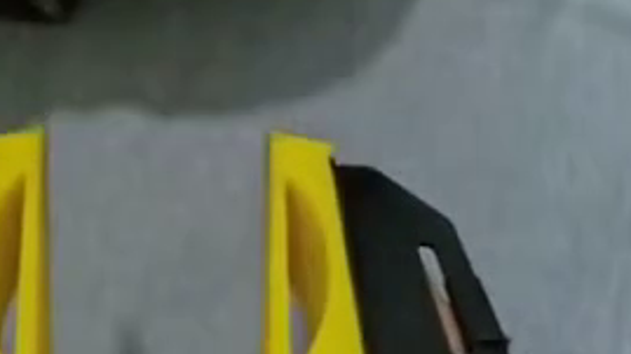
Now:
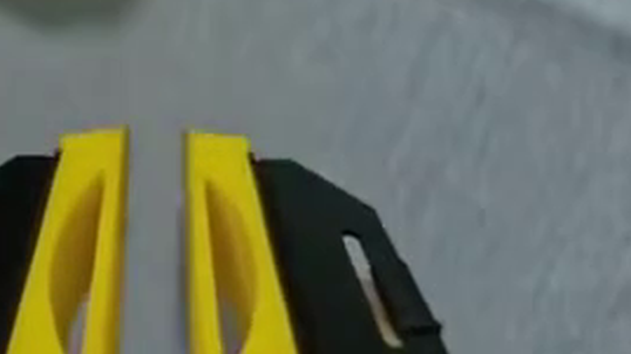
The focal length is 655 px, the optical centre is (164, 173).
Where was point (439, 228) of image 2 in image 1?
out of view
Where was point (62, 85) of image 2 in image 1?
[360, 138]
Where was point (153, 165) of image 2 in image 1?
[462, 205]
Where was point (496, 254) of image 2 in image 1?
out of view
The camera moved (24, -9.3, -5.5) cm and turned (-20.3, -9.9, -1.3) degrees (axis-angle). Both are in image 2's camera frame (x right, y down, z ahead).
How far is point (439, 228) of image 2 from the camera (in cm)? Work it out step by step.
In image 1: out of view, so can't triangulate
Estimated depth ≈ 31.7 cm
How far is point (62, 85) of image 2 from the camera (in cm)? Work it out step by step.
In image 1: (360, 138)
Lens distortion: small
Without the rotation = (360, 138) rotated by (20.3, 9.9, 1.3) degrees = (521, -116)
Shift in x = 521 − 62 = 459 px
Pixels from centre = 521 − 164 = 357 px
Depth = (focal length × move right − pixels from centre × move ahead) / shift = (655 × 24 − 357 × (-5.5)) / 459 = (15720 − (-1963.5)) / 459 = 17683.5 / 459 = 38.5 cm
